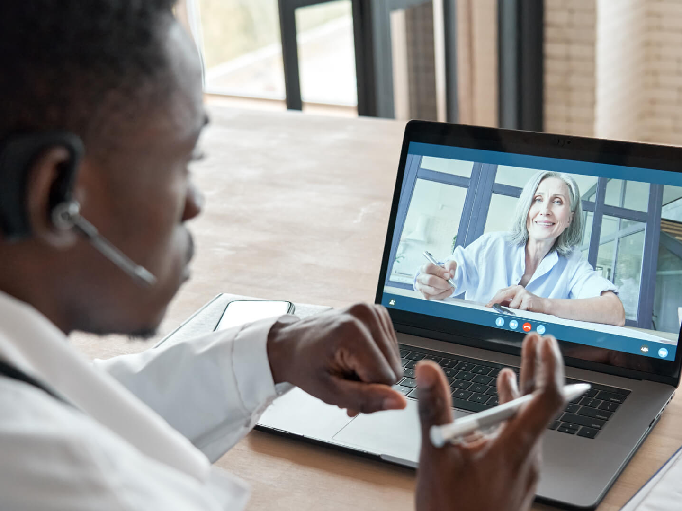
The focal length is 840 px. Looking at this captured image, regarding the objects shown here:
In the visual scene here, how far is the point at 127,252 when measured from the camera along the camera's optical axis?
1.96 ft

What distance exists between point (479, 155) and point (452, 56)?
263 cm

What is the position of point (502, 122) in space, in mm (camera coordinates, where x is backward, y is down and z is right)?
(-3718, -593, 720)

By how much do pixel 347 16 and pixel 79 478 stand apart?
4.20 m

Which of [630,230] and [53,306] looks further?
[630,230]

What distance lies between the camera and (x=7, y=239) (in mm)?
522

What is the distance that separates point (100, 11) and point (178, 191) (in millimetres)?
145

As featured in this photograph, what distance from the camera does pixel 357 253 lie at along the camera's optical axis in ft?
4.55

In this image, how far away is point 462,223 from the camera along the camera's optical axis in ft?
3.31

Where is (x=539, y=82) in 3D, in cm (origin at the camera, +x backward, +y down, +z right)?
(-369, -77, 88)

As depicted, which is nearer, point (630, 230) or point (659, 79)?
point (630, 230)

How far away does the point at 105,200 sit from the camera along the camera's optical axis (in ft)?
1.85

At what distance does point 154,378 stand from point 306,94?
394 cm

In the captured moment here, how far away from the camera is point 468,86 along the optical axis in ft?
12.2

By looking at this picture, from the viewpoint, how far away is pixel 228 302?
1212 millimetres

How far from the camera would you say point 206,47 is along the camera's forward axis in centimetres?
506

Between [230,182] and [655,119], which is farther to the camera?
[655,119]

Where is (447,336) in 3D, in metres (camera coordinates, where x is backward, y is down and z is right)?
(-1.01, 0.10, 0.13)

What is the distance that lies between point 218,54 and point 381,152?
3.46 metres

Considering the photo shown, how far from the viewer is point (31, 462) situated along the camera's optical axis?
0.48 meters

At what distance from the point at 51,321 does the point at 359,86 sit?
2711 mm

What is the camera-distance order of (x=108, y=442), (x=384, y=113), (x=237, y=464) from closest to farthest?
(x=108, y=442) → (x=237, y=464) → (x=384, y=113)

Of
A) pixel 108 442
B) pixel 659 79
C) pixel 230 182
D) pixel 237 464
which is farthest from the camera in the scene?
pixel 659 79
